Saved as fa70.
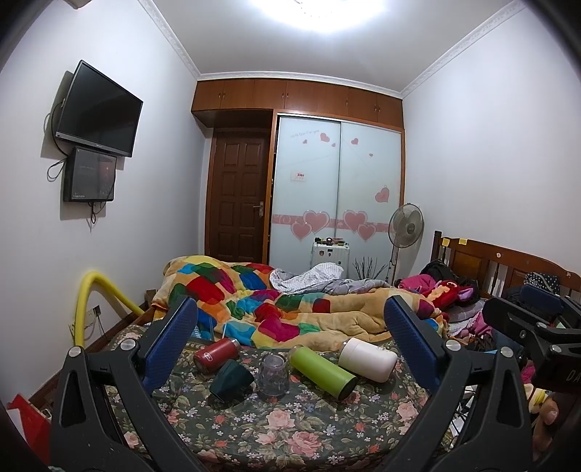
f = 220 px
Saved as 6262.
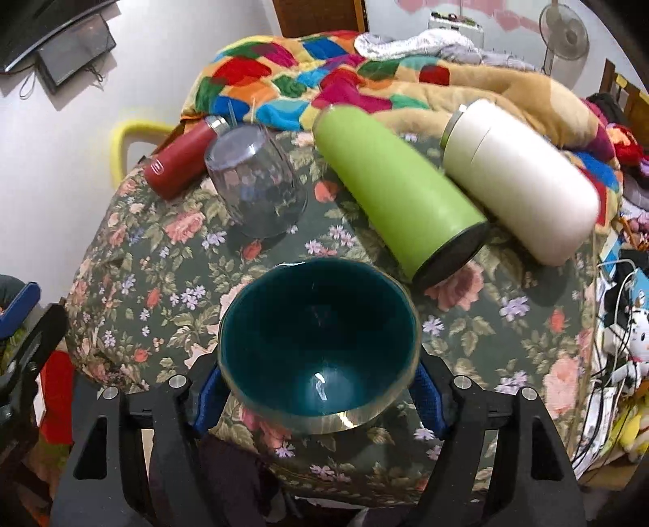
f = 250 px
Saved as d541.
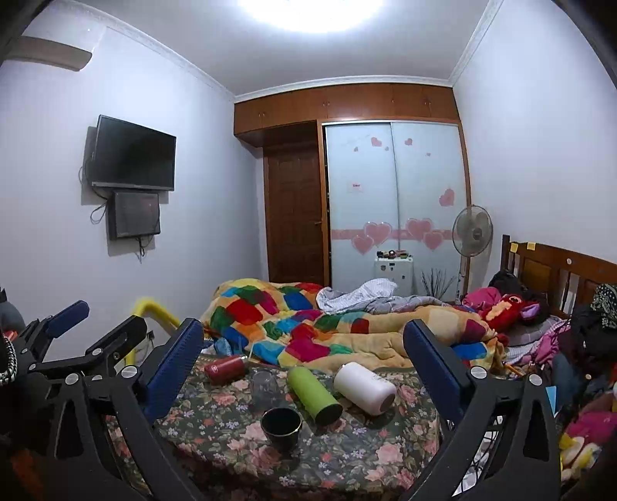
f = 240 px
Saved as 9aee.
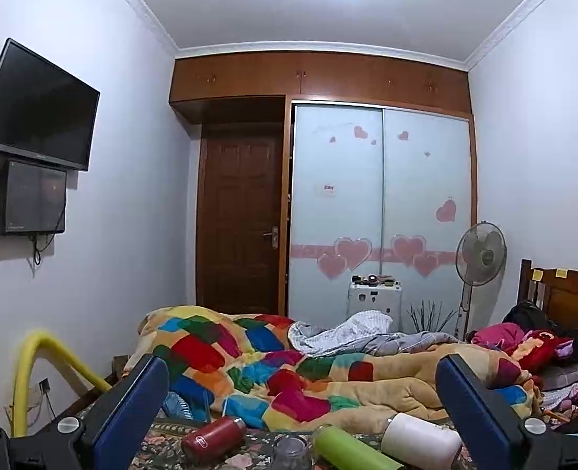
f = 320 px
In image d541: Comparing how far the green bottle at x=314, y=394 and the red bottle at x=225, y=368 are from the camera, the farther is the red bottle.
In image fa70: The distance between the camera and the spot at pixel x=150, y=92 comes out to 131 cm.
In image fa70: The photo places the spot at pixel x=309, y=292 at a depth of 111 cm.
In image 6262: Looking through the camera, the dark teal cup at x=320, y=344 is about 13 cm away.
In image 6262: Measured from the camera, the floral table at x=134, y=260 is 26 cm away.
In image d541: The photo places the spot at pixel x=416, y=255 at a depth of 220 cm.
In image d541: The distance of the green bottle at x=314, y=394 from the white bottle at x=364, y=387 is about 11 cm.
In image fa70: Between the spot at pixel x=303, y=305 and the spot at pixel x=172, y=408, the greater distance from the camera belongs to the spot at pixel x=303, y=305.
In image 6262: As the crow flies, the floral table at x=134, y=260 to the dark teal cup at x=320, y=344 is 27 cm.
